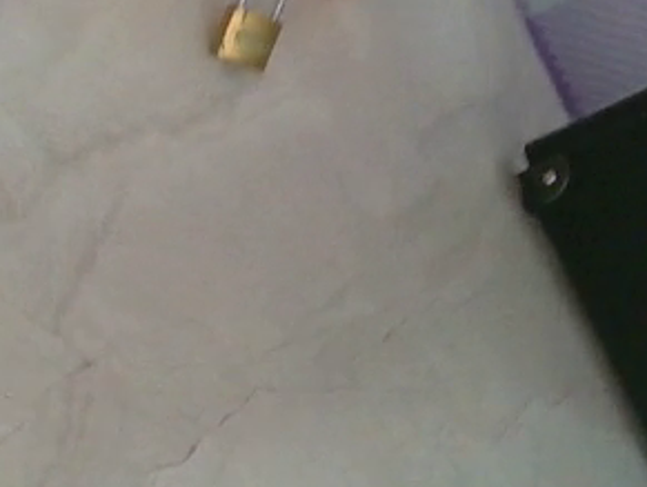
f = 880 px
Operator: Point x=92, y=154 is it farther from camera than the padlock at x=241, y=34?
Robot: no
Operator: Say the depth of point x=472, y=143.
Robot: 57.4 cm
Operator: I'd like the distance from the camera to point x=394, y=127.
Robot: 51.6 cm
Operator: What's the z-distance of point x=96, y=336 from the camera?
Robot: 31.8 cm
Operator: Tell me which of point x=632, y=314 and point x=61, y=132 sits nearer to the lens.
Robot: point x=61, y=132
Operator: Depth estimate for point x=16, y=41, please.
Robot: 33.6 cm
